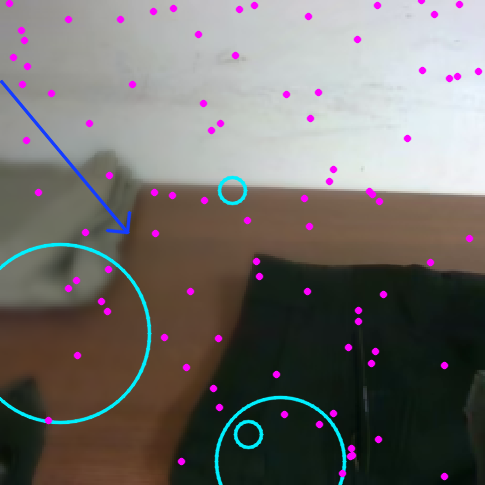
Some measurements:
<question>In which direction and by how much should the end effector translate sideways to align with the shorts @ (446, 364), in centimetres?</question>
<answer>right by 14.6 centimetres</answer>
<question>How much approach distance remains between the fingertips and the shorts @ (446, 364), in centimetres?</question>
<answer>19.3 centimetres</answer>
